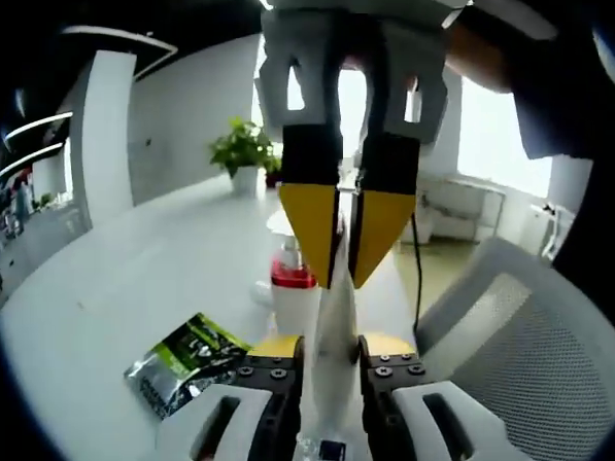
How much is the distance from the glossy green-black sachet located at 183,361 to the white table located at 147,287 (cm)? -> approximately 20.4 centimeters
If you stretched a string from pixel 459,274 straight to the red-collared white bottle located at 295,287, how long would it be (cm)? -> approximately 20.8 centimeters
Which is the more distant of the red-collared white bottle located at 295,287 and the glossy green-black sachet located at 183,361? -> the glossy green-black sachet
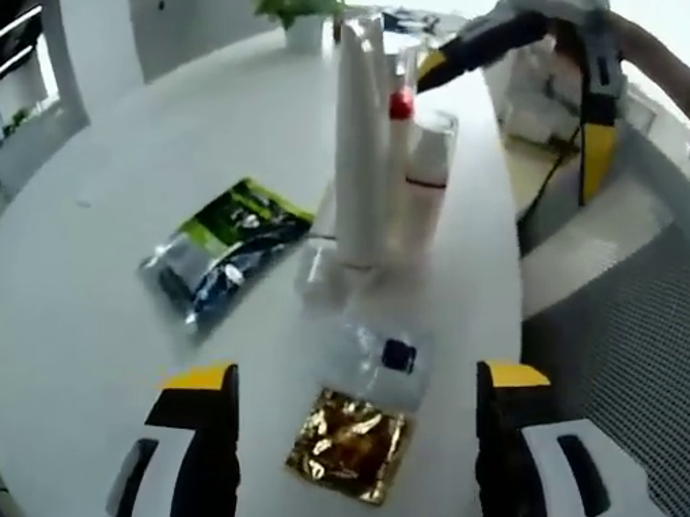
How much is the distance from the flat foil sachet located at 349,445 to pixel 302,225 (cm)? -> approximately 18.8 centimeters
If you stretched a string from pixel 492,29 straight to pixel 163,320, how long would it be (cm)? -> approximately 35.4 centimeters
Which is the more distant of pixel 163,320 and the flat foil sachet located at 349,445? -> pixel 163,320
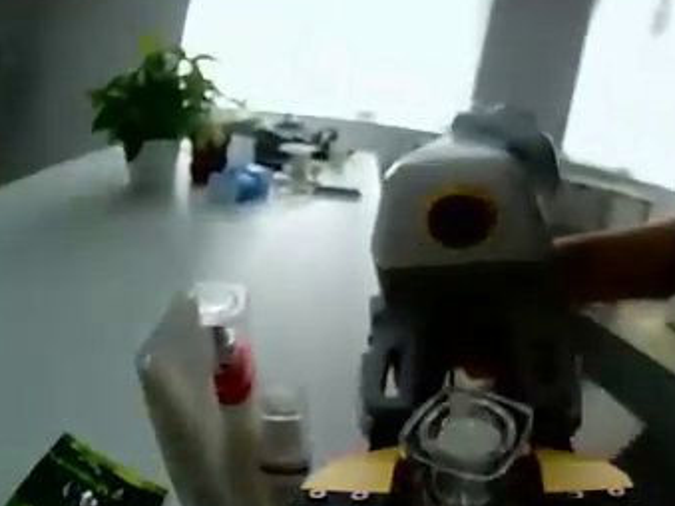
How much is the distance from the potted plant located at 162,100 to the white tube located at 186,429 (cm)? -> approximately 94.1 centimeters
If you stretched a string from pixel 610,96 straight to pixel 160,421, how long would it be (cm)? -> approximately 275.8 centimeters
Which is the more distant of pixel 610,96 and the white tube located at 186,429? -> pixel 610,96
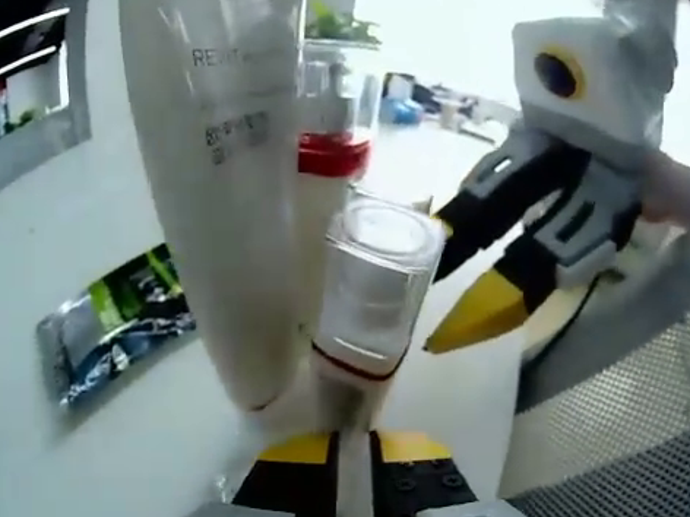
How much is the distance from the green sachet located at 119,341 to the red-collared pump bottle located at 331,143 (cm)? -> approximately 18.5 centimeters
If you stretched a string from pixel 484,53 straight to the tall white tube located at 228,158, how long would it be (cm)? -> approximately 227.6 centimeters
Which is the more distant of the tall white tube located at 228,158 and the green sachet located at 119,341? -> the green sachet
